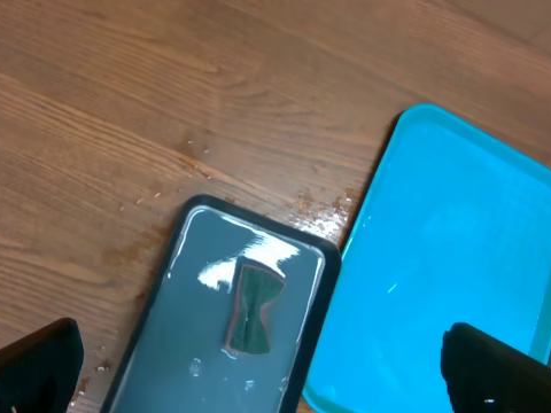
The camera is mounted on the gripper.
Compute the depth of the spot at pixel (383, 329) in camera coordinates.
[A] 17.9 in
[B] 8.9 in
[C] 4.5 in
A
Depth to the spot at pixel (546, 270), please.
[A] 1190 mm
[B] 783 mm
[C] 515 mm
C
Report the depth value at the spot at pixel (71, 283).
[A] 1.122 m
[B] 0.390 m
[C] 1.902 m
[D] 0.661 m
B
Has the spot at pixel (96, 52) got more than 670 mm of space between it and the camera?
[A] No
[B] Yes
A
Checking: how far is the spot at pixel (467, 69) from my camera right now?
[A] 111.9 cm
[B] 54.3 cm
B
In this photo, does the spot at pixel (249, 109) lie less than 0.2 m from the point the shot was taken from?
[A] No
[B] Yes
A
